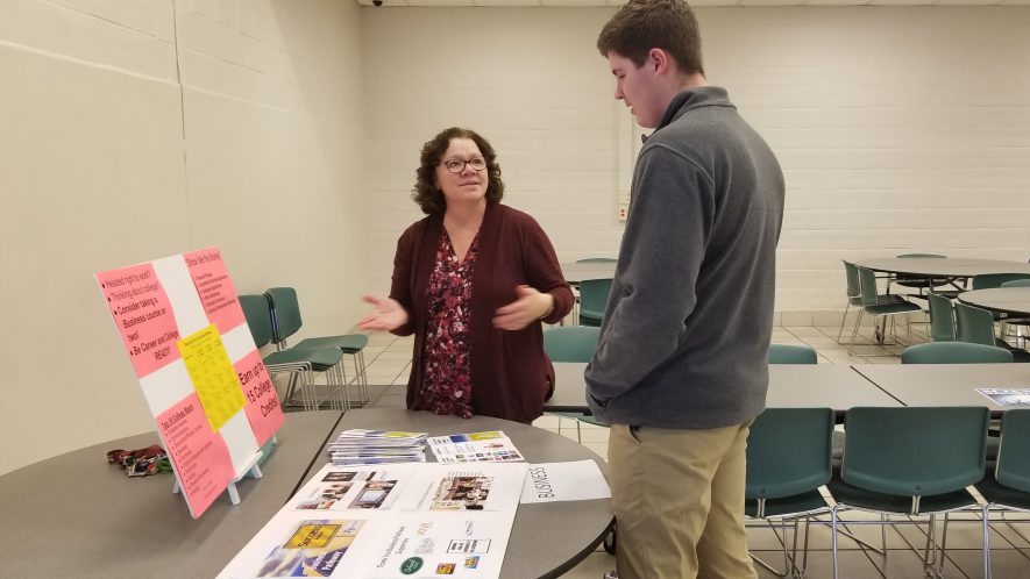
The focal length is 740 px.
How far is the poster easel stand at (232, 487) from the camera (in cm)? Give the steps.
Edge pixels: (172, 490), (276, 444)
Real span: about 25.0 cm
Span in the image = sqrt((276 - 172)^2 + (490 - 444)^2) = 114 px
Depth = focal length * real span / span in the image = 740 * 25.0 / 114 = 162.3 cm
